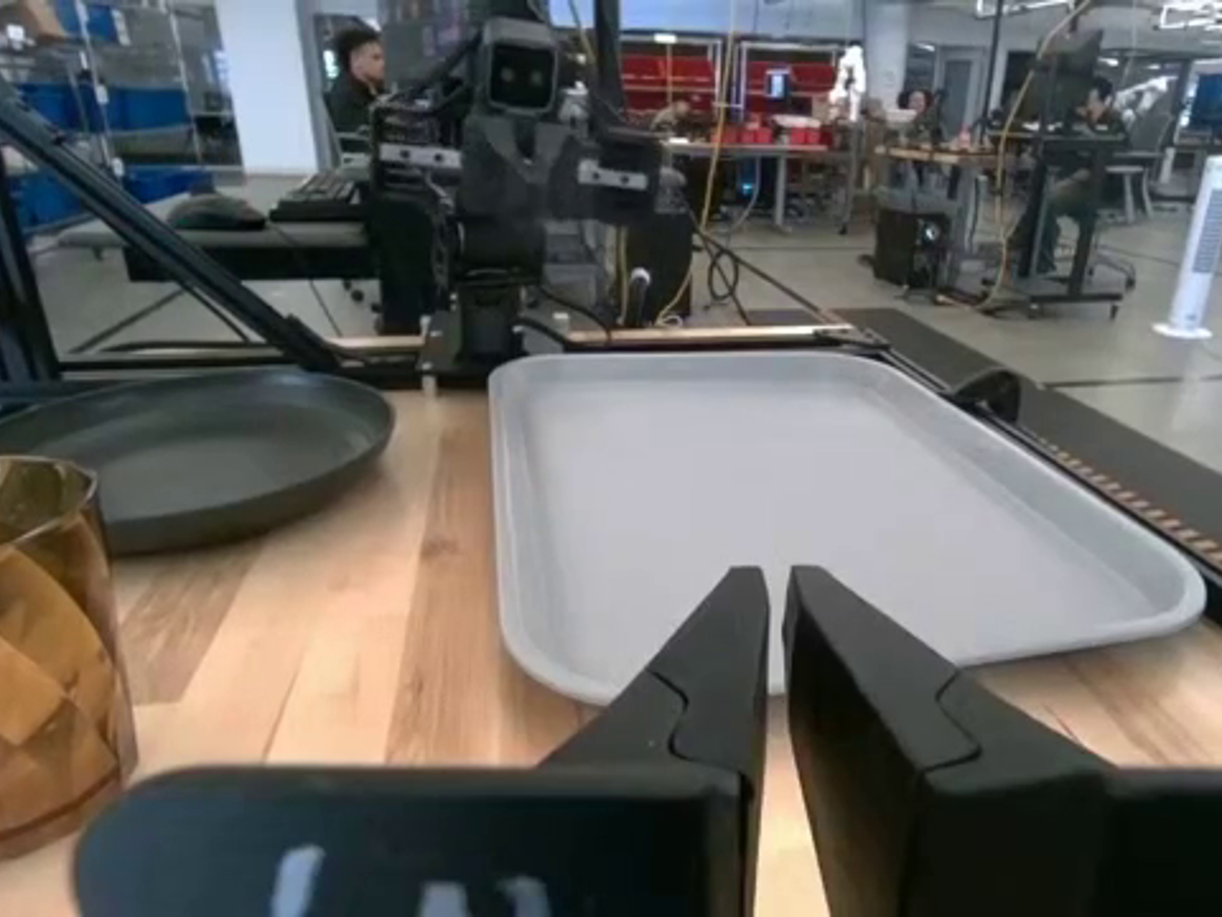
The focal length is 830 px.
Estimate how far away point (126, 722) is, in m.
0.291
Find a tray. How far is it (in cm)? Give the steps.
Location: (818, 513)
Edges: (494, 532), (1107, 505)
Span in the image = sqrt((1107 - 494)**2 + (532 - 505)**2) = 614 px
Physical span ~ 33.3 cm
Distance from the camera = focal length * physical span / span in the image = 830 * 33.3 / 614 = 45.0 cm
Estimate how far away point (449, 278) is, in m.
0.692
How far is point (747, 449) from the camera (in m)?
0.585
